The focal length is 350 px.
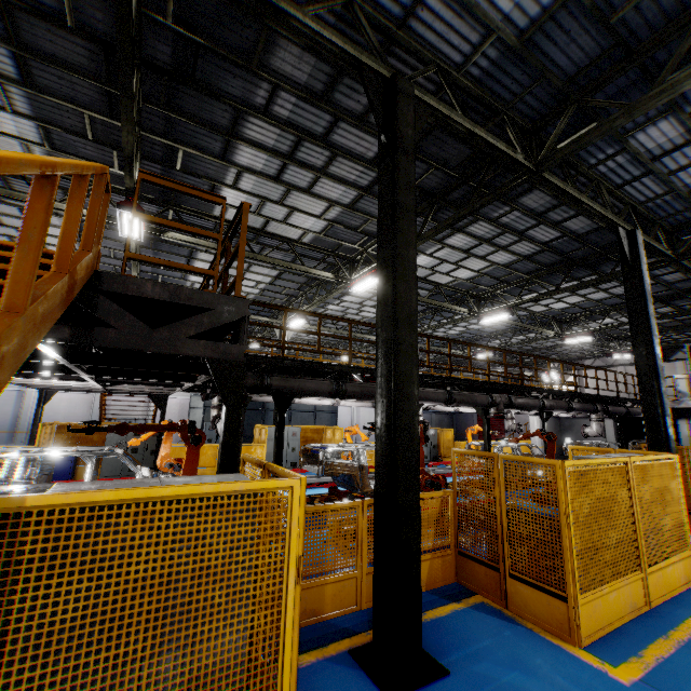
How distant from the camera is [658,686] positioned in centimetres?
376

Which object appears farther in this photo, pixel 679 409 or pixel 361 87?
pixel 679 409

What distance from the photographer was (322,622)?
4730 mm

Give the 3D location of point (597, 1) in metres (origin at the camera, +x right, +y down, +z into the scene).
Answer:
(3.91, -5.33, 5.36)

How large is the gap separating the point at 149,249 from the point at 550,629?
53.2 ft

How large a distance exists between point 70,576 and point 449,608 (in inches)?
201

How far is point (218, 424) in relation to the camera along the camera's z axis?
7.74 meters

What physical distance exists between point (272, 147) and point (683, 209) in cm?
1214

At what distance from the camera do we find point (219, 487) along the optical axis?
2.55 metres

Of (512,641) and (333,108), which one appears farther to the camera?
(333,108)

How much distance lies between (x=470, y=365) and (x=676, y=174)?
740 centimetres

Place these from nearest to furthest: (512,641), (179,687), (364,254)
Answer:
(179,687)
(512,641)
(364,254)

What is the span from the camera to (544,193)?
32.4ft

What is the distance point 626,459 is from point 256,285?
15.7 meters

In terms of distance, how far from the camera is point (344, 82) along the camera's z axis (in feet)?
22.2

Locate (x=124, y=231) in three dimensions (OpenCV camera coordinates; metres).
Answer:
(-6.26, -3.23, 9.79)

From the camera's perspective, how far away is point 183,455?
548 inches

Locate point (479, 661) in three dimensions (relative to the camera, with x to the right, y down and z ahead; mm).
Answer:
(1579, 3710, 4059)

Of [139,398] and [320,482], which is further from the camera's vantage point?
[139,398]

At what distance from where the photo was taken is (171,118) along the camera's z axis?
772cm

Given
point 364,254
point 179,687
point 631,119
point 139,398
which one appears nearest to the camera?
point 179,687

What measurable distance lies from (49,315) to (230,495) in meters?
1.77

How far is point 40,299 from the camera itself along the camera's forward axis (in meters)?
2.06
